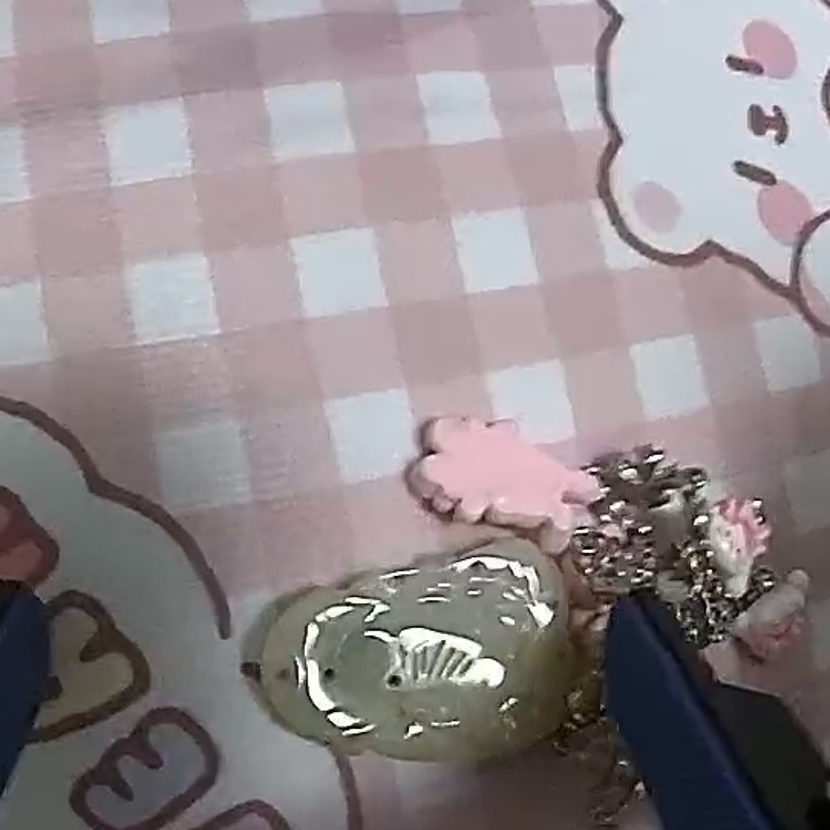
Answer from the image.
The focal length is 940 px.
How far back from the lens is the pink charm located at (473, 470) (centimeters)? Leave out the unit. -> 12.8
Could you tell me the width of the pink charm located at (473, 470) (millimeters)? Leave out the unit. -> 13
